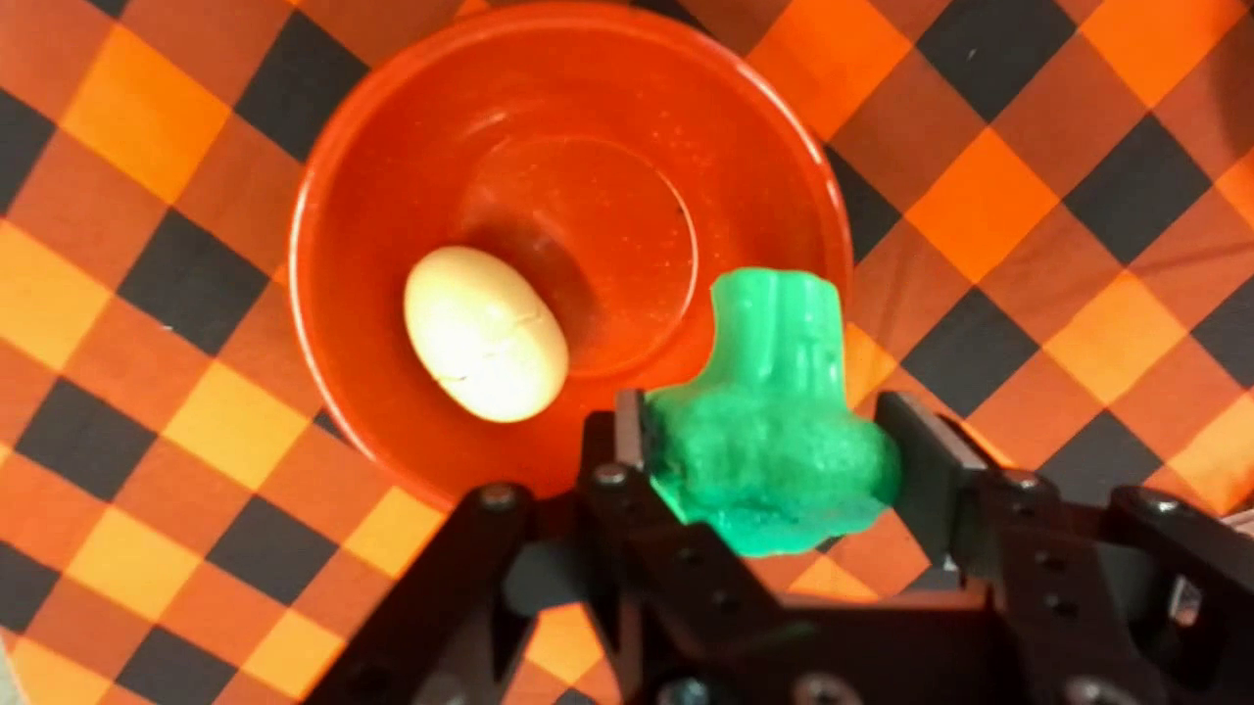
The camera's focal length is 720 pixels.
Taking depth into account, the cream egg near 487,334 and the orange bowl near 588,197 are 63 millimetres apart.
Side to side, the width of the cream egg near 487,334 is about 44 millimetres.
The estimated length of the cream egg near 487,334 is 64 millimetres.
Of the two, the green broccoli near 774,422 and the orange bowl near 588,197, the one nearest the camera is the green broccoli.
